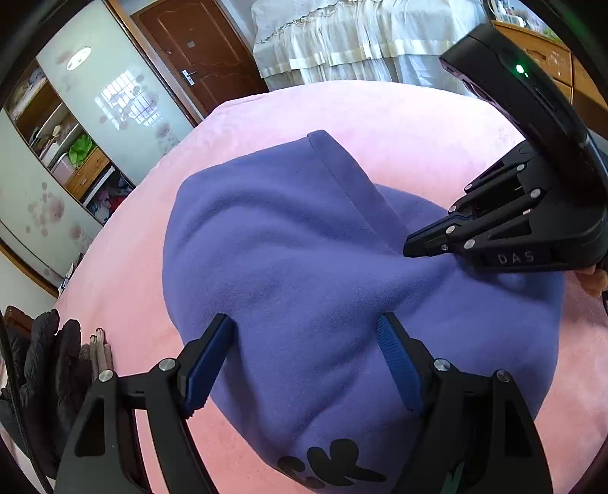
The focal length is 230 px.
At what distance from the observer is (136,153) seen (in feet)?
4.554

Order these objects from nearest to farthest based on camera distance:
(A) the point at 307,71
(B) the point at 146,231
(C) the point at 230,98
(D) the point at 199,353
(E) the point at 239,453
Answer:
(D) the point at 199,353 < (E) the point at 239,453 < (B) the point at 146,231 < (A) the point at 307,71 < (C) the point at 230,98

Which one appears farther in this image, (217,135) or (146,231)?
(217,135)

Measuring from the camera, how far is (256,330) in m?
0.119

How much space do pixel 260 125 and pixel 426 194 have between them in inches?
23.68

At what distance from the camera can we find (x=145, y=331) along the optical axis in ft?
1.216

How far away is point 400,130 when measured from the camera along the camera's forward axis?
1.225 feet

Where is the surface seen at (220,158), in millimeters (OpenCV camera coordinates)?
(-251, -304, 638)

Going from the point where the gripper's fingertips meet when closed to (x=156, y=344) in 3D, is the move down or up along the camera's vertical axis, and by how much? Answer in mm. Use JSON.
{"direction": "down", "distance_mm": 119}

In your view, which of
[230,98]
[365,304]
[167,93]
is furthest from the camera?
[230,98]

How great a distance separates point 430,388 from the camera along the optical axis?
0.214 feet

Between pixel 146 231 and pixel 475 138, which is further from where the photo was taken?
pixel 146 231

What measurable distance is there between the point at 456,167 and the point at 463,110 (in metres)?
0.233

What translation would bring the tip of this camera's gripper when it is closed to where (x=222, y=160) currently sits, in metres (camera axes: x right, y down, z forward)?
(-0.239, -0.325, 0.494)

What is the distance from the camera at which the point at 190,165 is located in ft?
2.479

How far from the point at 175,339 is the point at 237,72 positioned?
2944mm

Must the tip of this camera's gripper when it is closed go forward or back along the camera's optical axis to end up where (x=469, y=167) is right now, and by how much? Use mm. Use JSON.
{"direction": "forward", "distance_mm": 141}

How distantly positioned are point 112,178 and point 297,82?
5.770 feet

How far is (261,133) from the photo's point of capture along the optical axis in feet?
2.042

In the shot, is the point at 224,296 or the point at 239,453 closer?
the point at 224,296

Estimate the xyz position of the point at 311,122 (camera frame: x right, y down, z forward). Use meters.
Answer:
(0.020, -0.343, 0.522)

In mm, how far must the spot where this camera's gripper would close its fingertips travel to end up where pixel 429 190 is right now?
262

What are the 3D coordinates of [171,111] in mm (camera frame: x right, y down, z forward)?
(-1071, -1195, 1409)

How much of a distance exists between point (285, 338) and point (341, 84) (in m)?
0.789

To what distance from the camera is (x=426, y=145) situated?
328mm

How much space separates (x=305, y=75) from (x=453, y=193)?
1369 millimetres

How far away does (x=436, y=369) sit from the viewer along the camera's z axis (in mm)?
70
